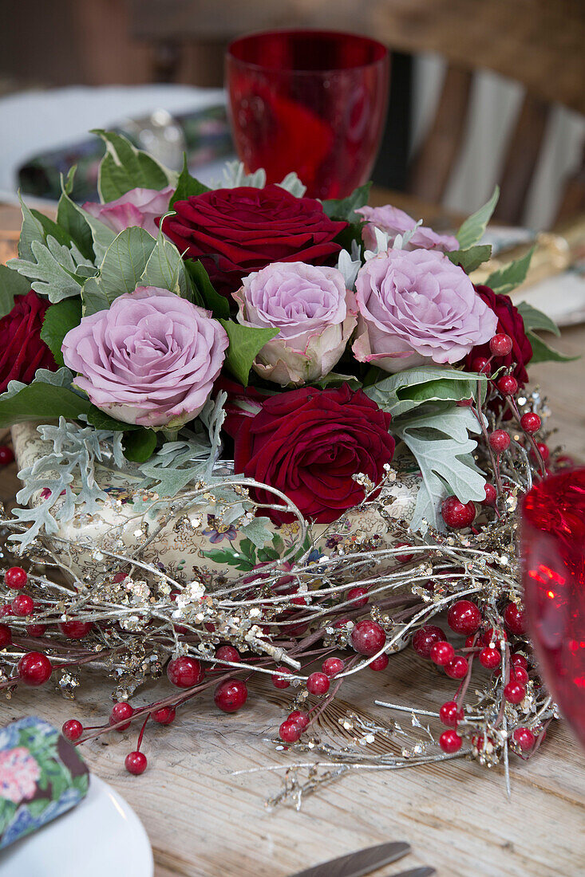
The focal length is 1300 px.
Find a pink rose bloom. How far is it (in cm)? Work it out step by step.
Pixel: (148, 358)
Opposite edges: (63, 356), (223, 358)
Span in the image = sqrt((223 - 63)^2 + (358 - 356)^2) = 160 px
Physical span ≈ 6.3 cm
Depth = focal length * physical span / span in the image = 1300 * 6.3 / 160 = 51.2 cm
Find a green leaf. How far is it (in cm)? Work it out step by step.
Pixel: (424, 388)
Opposite edges: (366, 395), (487, 380)
Span in the image = sqrt((487 - 366)^2 + (395 - 380)^2) = 122 px
Physical span ≈ 5.1 cm
Depth = focal length * physical span / span in the image = 1300 * 5.1 / 122 = 54.3 cm
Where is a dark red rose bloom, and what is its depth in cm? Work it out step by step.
Pixel: (250, 230)
Opposite edges: (164, 233), (345, 226)
Span in the image = sqrt((345 - 164)^2 + (233 - 226)^2) = 181 px
Physical span ≈ 7.6 cm
Depth = focal length * physical span / span in the image = 1300 * 7.6 / 181 = 54.6 cm
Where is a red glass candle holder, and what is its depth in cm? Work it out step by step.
Pixel: (308, 105)
Opposite edges: (243, 37), (368, 175)
Span in the image = sqrt((368 - 243)^2 + (175 - 37)^2) = 186 px
Physical span ≈ 10.5 cm
Depth = focal length * physical span / span in the image = 1300 * 10.5 / 186 = 73.4 cm
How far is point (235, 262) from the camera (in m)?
0.541
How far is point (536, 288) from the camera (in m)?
0.854
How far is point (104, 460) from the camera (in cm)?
54.4
